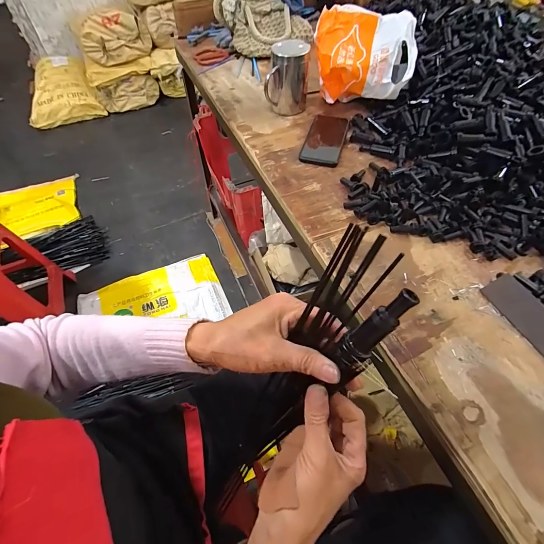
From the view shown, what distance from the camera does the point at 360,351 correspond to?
240 mm

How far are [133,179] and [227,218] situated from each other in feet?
2.399

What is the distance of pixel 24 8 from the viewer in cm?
172.4

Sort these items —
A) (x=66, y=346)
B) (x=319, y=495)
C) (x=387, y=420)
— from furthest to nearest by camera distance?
(x=387, y=420) > (x=66, y=346) > (x=319, y=495)

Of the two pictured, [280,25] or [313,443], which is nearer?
[313,443]

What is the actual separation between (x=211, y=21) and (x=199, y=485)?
1.144 metres

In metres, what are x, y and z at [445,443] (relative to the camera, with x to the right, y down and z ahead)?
(0.179, 0.179, 0.334)

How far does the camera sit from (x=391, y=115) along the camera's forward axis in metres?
0.633

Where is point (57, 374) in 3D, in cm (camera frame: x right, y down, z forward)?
(-24.7, 11.8, 34.3)

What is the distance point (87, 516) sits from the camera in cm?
20.9

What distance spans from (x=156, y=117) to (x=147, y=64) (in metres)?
0.294

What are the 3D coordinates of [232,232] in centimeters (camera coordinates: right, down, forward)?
(-16.6, -15.8, 123.4)

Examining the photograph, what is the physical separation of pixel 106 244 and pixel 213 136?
70.4cm

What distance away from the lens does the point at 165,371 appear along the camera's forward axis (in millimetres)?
323

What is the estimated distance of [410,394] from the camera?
360 millimetres

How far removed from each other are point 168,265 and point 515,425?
1224mm

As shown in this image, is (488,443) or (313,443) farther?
(488,443)

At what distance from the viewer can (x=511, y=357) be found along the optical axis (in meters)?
0.378

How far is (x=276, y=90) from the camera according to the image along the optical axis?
0.682 metres

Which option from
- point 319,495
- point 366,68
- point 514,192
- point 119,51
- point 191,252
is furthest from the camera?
point 119,51

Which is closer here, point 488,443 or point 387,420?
point 488,443

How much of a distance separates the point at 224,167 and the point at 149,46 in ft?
4.063

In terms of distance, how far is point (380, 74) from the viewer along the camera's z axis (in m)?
0.599
